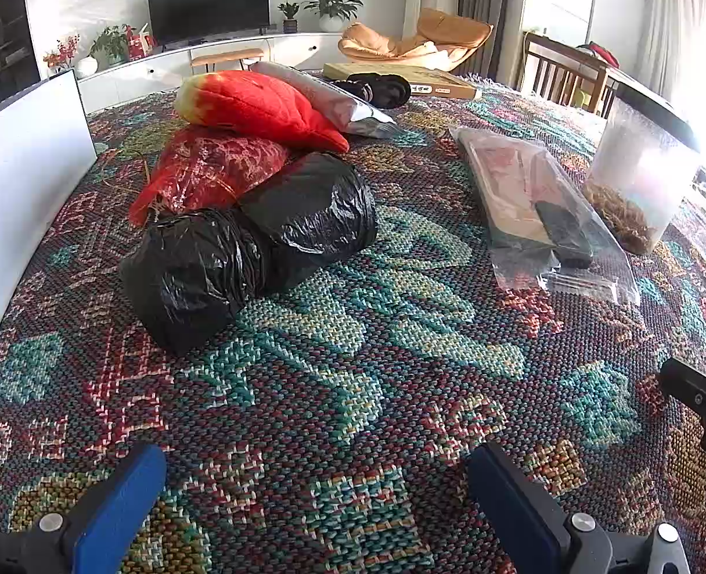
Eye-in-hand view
quick q: the spot at <198, 190> farther from cam than the spot at <265, 498>? Reply YES or NO.
YES
The spot at <148, 527> and the spot at <383, 165>: how much farther off is the second one? Answer in m. Round it. Just the number.
0.17
What's nearer the camera in this picture, the spot at <198, 570> or the spot at <422, 405>?
spot at <198, 570>
Does the gap between the lens and the spot at <325, 47> exceed 1.2 m? Reply YES or NO.
YES
